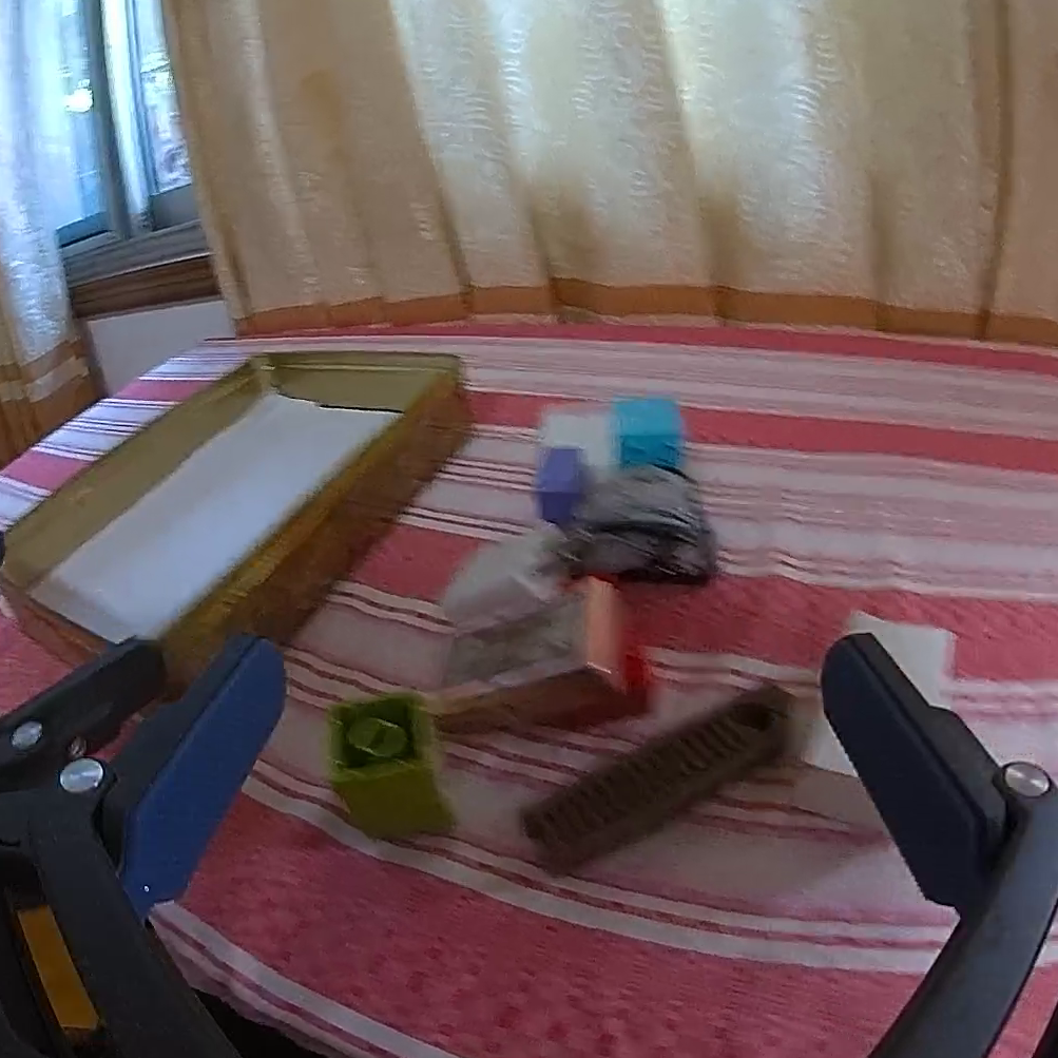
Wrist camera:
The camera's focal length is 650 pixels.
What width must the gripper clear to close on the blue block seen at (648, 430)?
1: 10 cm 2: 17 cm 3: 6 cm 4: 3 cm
4
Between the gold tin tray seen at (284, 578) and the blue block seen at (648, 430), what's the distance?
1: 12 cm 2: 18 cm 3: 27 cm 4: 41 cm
2
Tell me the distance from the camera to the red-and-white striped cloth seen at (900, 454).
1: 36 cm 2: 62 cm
1
